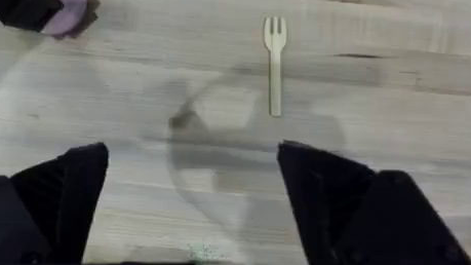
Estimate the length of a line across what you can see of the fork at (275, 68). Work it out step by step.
Real span: about 11.4 cm
Edges: (275, 16), (275, 116)
Span in the image = 116 - 16 = 100 px
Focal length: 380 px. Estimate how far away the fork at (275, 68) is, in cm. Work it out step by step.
Distance from the camera = focal length * real span / span in the image = 380 * 11.4 / 100 = 43.3 cm
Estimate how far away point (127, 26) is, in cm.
43.7
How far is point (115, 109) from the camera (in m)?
0.447
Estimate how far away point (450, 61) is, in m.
0.427
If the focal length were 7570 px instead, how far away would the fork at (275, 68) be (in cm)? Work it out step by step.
Distance from the camera = focal length * real span / span in the image = 7570 * 11.4 / 100 = 863.0 cm
